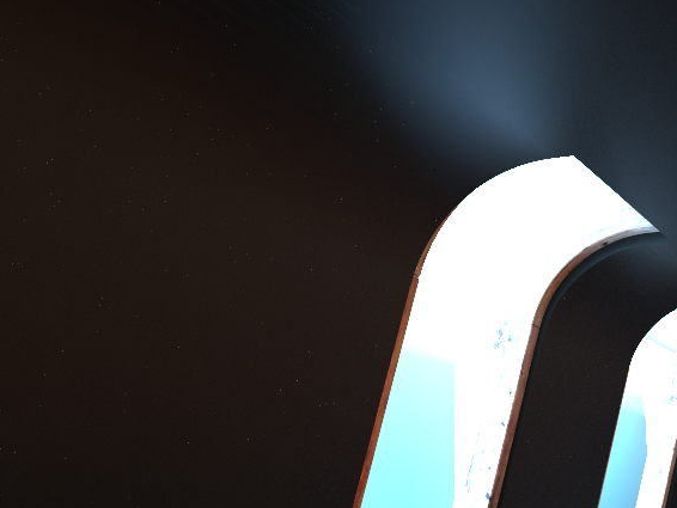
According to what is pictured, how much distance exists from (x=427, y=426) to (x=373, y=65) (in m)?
4.19

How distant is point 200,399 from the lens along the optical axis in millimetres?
3127

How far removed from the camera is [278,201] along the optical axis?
3250 mm

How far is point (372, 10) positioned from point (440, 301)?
460 cm

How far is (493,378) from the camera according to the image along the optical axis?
5.29 meters

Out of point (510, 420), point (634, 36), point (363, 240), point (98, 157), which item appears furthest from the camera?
point (510, 420)

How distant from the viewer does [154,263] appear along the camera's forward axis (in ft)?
9.35

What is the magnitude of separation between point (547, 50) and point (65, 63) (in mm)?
1339

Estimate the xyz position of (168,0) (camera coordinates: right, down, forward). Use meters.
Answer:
(-0.41, -0.61, 2.49)

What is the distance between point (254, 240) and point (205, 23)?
31.7 inches

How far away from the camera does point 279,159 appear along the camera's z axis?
317 centimetres

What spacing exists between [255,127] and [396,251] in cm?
108

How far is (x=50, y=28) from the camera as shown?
7.68 feet

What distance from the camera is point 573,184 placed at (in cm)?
606

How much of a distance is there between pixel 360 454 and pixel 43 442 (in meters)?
1.60

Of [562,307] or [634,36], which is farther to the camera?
[562,307]

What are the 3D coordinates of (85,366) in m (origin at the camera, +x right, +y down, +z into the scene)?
(-0.65, 0.29, 2.71)

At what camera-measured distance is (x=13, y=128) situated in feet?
7.77

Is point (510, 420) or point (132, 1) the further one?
point (510, 420)

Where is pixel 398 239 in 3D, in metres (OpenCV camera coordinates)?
(0.22, -0.06, 3.90)

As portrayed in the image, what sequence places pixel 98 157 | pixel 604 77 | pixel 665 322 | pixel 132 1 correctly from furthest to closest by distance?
pixel 665 322, pixel 604 77, pixel 98 157, pixel 132 1

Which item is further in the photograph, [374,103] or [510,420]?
[510,420]

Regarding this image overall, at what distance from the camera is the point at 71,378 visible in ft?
8.77
